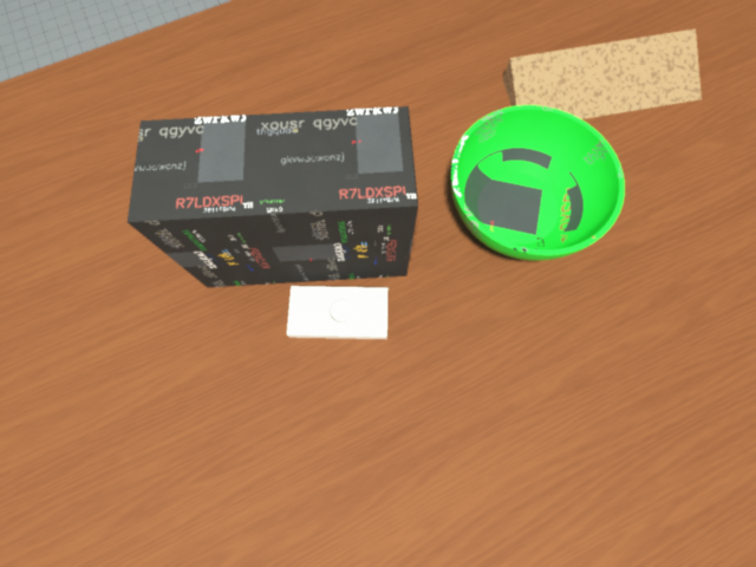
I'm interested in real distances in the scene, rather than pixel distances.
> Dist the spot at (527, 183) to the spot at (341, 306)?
15.9 cm
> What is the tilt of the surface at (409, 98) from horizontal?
0 deg
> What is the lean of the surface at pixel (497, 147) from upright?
33 deg
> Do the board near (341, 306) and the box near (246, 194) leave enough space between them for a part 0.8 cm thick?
No
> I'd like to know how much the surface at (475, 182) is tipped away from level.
47 deg
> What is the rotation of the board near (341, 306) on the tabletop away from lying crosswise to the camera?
1 deg
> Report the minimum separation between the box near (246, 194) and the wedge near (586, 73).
11.1 cm
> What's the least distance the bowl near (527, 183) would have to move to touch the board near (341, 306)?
6.4 cm
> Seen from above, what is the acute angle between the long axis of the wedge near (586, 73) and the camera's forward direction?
81 deg
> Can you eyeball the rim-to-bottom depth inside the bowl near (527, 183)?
4.1 cm
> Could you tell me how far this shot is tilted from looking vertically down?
18 deg
